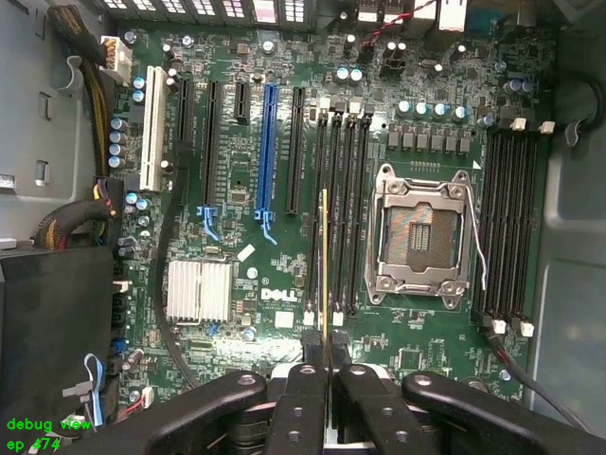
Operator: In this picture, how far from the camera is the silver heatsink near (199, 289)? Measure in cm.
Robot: 27.0 cm
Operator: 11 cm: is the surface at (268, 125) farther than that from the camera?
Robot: yep
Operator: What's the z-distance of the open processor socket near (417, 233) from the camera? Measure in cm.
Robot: 27.4 cm
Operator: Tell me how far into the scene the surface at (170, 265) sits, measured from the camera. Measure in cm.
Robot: 26.9 cm
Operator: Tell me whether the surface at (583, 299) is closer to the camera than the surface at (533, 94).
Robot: yep
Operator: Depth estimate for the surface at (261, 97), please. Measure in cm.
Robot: 27.2 cm
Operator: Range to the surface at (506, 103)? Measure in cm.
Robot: 27.4 cm
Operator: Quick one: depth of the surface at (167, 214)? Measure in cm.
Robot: 26.1 cm
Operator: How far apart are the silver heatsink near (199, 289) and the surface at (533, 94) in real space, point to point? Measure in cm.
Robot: 28.5 cm
